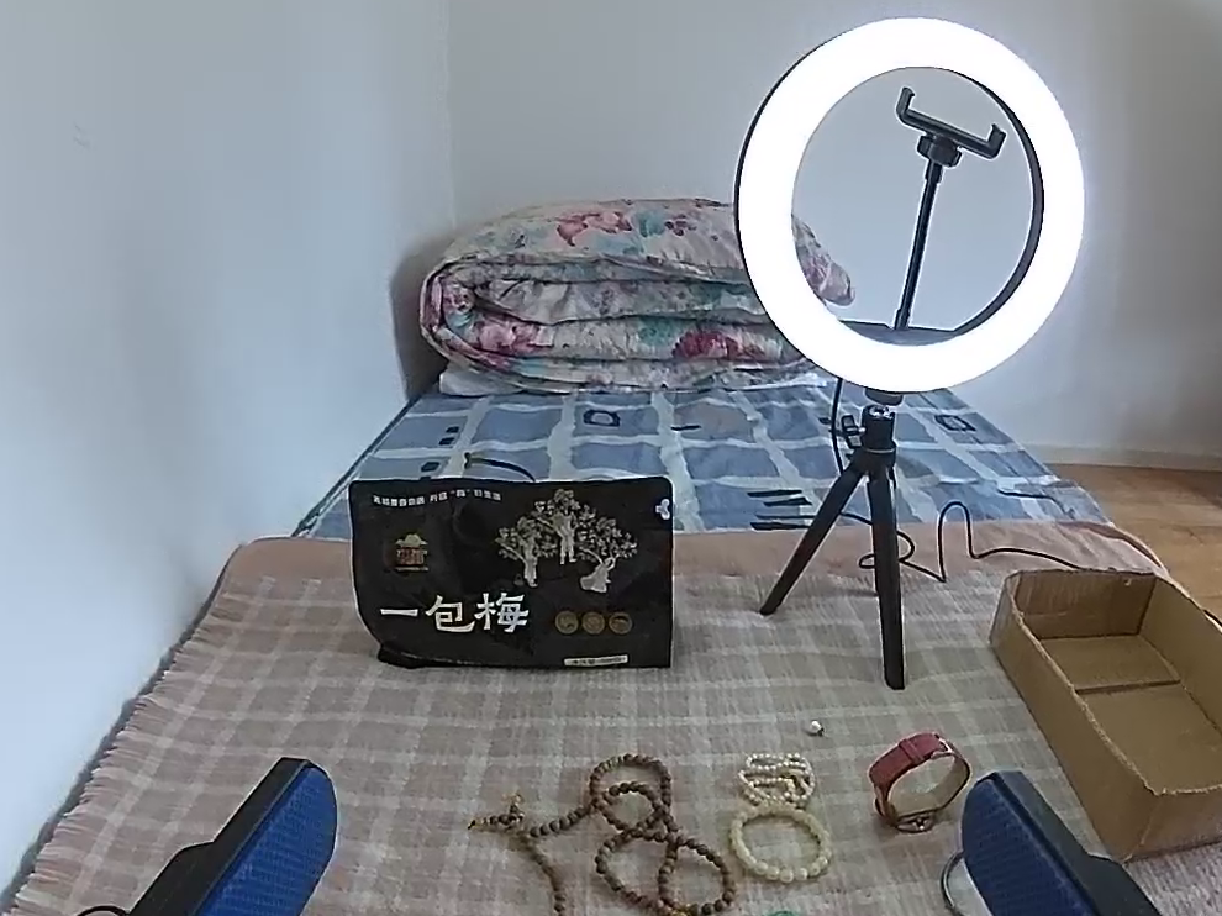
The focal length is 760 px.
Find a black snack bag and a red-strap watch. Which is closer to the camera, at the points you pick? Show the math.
Black snack bag: at (463, 569), depth ≈ 53.9 cm
Red-strap watch: at (901, 803), depth ≈ 43.1 cm
Compare the depths: 43.1 < 53.9
Closer: red-strap watch
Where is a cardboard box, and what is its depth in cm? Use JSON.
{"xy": [1176, 742], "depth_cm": 44.0}
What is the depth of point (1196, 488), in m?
1.75
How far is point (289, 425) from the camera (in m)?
0.83
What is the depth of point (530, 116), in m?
1.52
